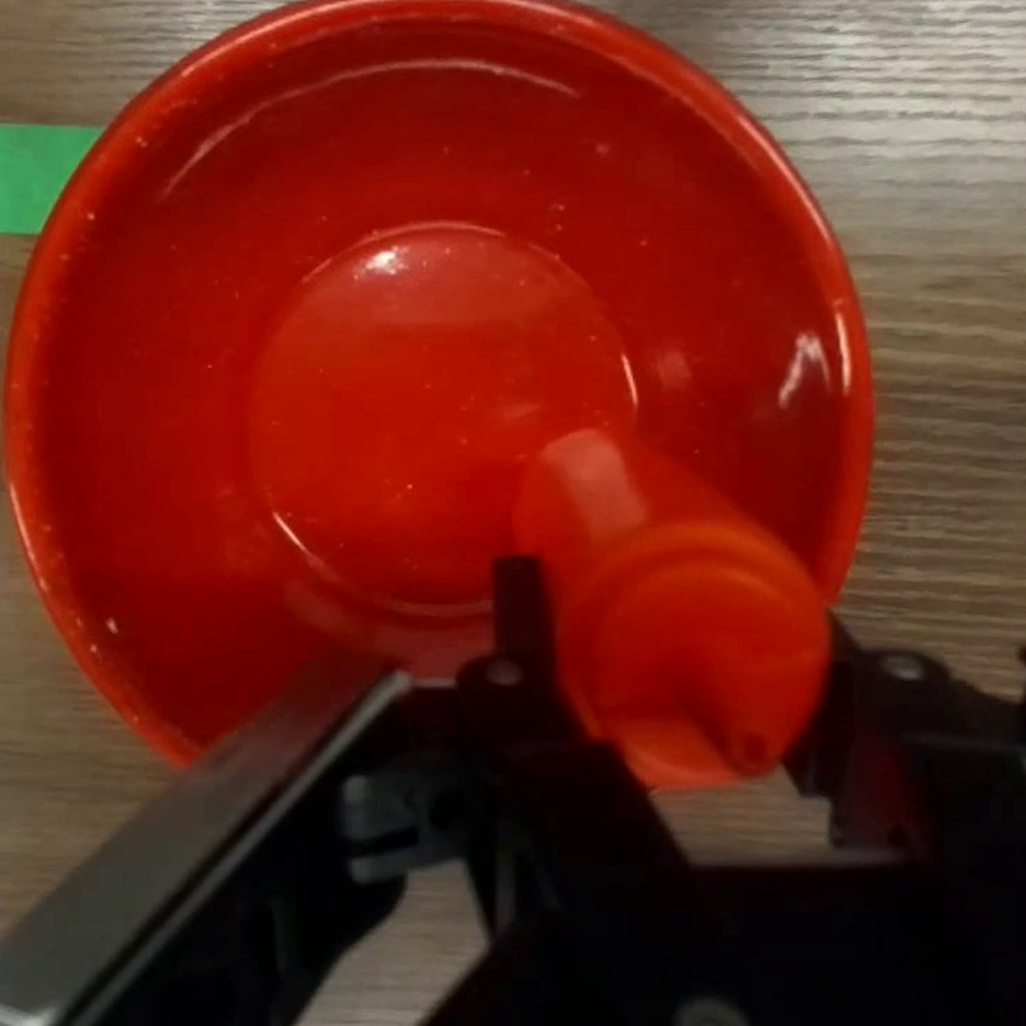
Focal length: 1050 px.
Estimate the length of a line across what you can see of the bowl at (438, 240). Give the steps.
Physical span ≈ 15.3 cm
Edges: (6, 441), (831, 234)
Span in the image = √((831 - 6)² + (441 - 234)²) = 851 px
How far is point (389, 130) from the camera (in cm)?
21.5
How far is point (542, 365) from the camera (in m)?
0.239
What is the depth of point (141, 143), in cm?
19.1
